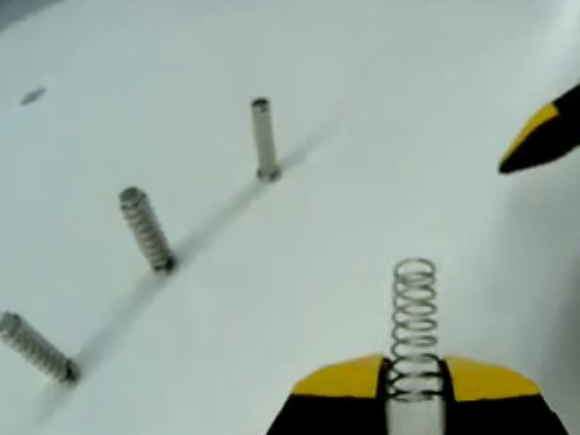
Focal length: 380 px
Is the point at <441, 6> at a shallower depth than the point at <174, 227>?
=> no
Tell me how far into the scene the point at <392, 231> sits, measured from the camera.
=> 23 cm
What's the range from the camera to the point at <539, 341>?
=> 16 cm
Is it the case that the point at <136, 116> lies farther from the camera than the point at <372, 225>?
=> yes
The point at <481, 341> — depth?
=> 17 cm
